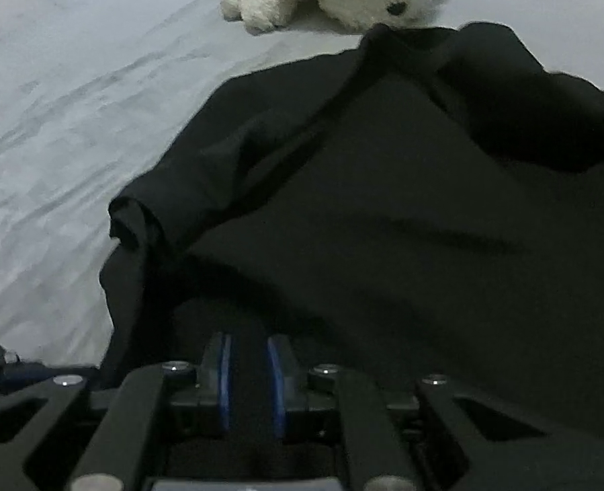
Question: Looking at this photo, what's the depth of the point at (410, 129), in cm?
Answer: 29.2 cm

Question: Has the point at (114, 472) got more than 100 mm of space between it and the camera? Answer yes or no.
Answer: no

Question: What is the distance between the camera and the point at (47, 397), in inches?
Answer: 3.0 in

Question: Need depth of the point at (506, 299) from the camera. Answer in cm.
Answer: 20.6 cm

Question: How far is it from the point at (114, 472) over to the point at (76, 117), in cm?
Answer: 45.2 cm

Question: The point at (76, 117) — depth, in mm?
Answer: 435 mm

